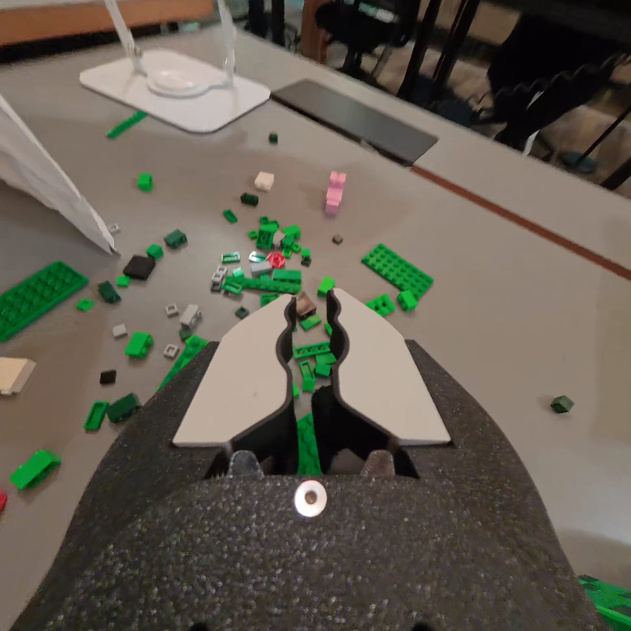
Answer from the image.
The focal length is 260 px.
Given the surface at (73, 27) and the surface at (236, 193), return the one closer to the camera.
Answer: surface at (236, 193)
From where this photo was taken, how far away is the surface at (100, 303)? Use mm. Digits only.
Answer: 203
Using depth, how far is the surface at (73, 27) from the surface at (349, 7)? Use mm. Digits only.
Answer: 1989
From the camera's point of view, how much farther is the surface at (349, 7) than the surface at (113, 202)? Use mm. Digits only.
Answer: 1365
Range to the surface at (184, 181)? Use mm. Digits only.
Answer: 285
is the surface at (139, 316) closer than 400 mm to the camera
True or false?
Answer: True.
